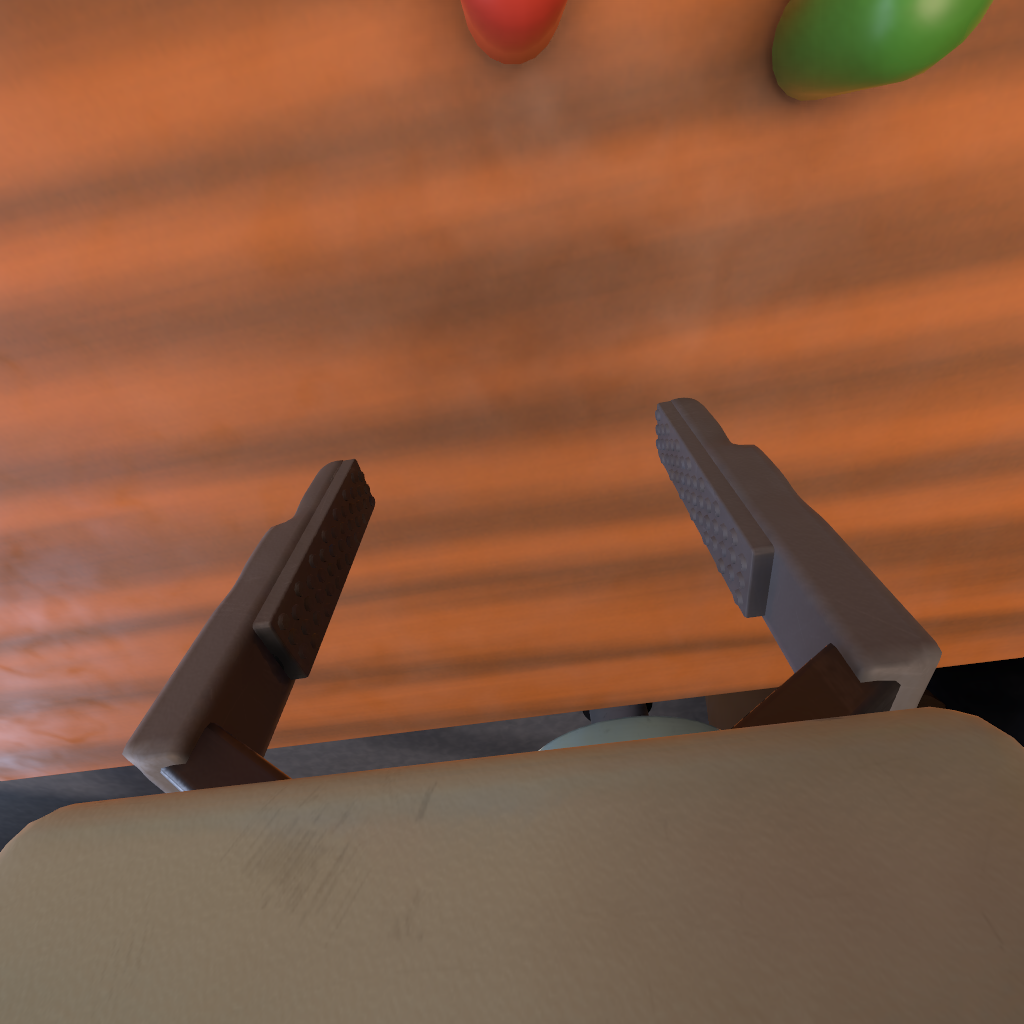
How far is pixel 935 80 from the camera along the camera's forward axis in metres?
0.136

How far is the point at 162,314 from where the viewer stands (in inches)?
6.68

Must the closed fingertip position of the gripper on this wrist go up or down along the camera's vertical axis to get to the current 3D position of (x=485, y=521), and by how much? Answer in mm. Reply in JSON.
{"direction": "down", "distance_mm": 20}

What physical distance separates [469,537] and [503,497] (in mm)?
28

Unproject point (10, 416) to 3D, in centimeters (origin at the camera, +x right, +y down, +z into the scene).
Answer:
(-19.7, -3.7, 19.1)

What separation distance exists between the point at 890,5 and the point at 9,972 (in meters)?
0.180

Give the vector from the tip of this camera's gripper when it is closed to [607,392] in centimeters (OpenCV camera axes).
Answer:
(3.8, -3.1, 5.4)

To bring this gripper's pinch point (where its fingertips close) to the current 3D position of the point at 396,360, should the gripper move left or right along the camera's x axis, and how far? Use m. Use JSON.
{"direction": "left", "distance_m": 0.041}

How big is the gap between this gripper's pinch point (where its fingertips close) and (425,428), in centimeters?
7.3

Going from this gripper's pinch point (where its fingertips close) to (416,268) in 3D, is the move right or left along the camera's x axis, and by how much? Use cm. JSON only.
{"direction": "left", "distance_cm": 3.1}

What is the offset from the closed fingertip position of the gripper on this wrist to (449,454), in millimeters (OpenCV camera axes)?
(-25, -9, 69)

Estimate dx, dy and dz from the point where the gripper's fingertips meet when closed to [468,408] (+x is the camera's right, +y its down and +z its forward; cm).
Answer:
(-1.6, -2.5, 5.7)

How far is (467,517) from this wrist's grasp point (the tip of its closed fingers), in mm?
91

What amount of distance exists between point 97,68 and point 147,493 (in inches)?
5.73

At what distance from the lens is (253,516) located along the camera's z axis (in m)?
0.220

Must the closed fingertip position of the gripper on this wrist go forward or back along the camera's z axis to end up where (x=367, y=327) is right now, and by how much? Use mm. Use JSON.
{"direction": "forward", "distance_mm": 39}

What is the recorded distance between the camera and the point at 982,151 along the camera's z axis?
146 mm

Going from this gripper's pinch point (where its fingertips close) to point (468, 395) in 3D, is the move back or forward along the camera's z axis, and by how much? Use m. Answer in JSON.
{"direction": "forward", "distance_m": 0.054}

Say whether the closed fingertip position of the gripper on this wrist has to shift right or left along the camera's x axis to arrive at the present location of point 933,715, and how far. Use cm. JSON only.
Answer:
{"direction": "right", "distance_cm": 3.4}

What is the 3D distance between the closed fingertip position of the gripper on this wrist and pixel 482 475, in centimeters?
7.6
